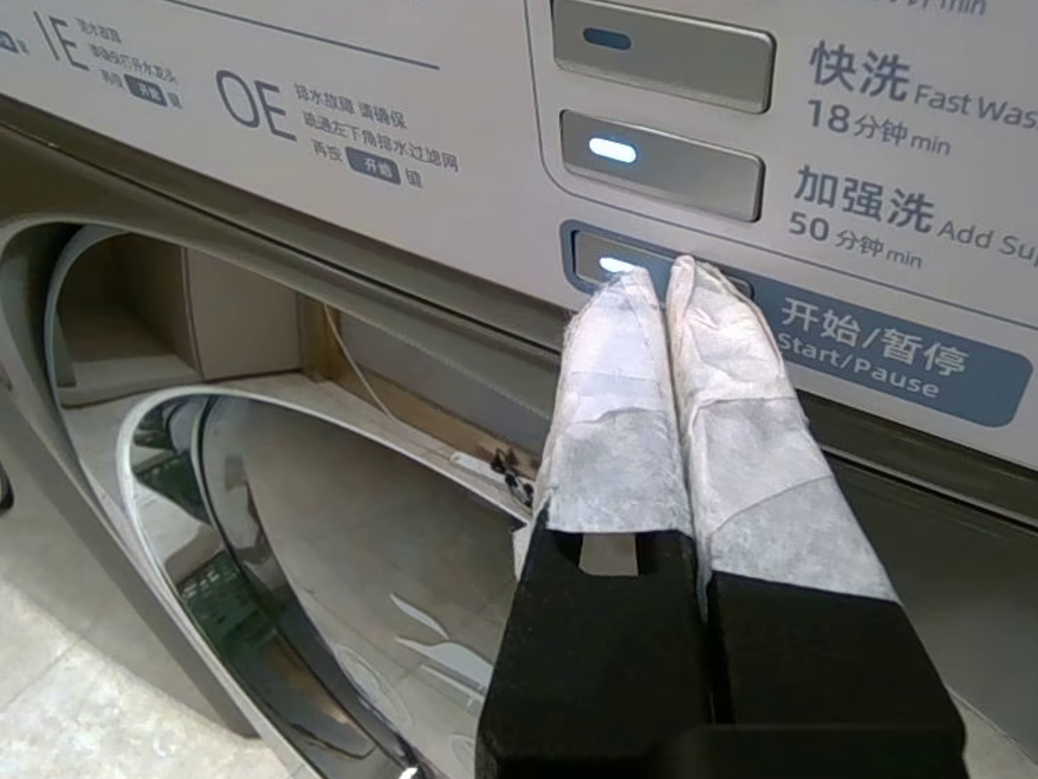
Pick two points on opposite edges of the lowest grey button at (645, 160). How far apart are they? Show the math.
Real size ≈ 2.8 cm
Edges: (563, 140), (759, 190)
Apparent size = √((759 - 563)² + (190 - 140)²) = 202 px
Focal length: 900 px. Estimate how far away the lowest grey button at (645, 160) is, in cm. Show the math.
Depth = focal length · real size / apparent size = 900 · 2.8 / 202 = 12.5 cm
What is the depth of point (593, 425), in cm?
9.6
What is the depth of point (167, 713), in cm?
103.4
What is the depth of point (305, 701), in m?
0.556
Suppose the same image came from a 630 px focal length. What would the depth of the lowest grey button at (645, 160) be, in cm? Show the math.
Depth = focal length · real size / apparent size = 630 · 2.8 / 202 = 8.7 cm
